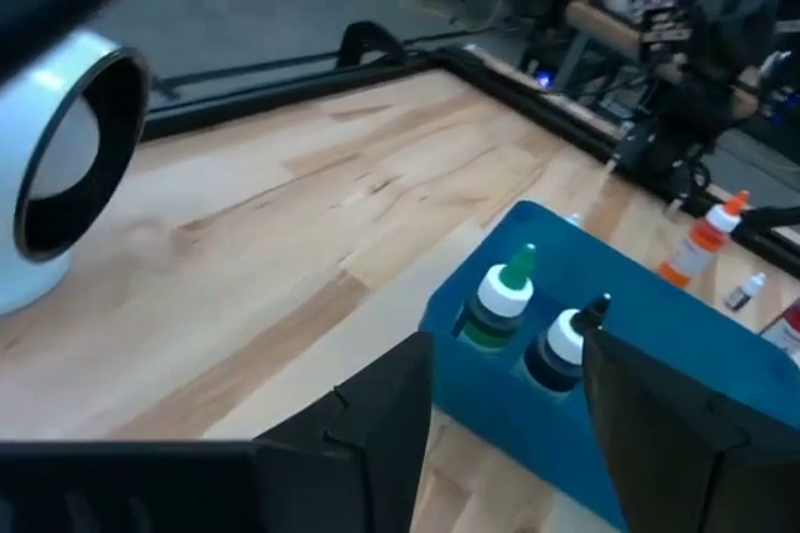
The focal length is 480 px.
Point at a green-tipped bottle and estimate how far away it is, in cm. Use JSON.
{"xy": [492, 310], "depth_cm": 25.6}
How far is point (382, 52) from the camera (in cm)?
66.6
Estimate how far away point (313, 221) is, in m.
0.387
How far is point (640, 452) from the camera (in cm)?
7.7
